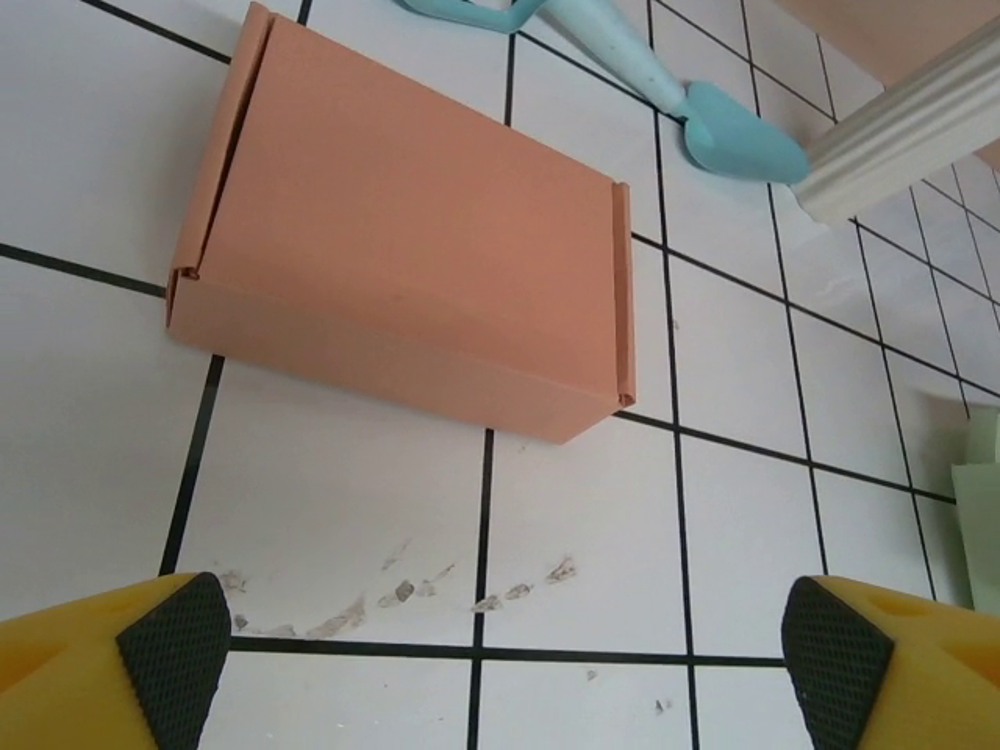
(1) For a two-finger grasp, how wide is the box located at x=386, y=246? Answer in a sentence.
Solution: That'd be about 15.2 cm.
